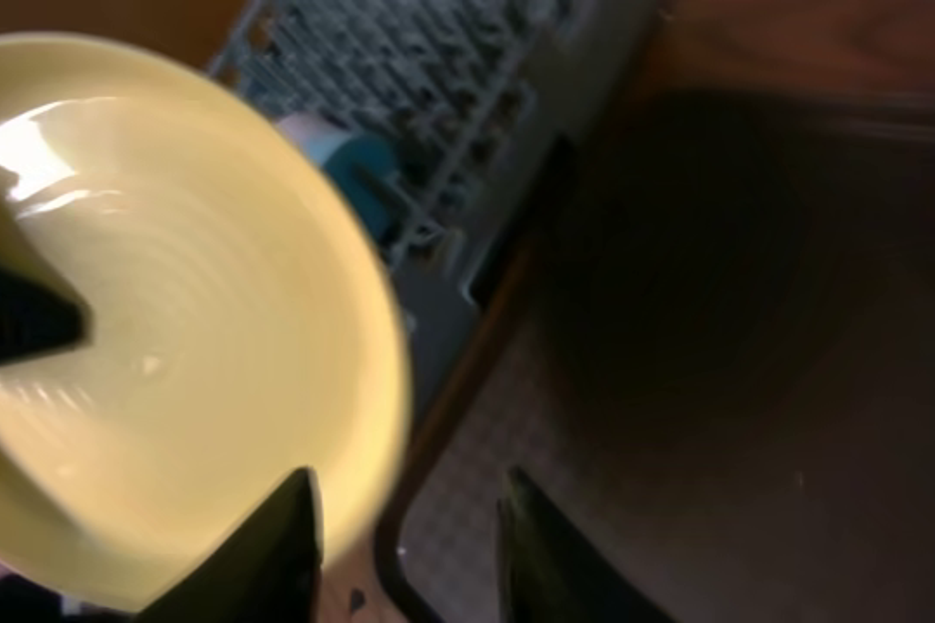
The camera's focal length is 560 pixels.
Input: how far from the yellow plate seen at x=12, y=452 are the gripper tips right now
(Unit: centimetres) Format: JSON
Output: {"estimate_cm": 18.3}
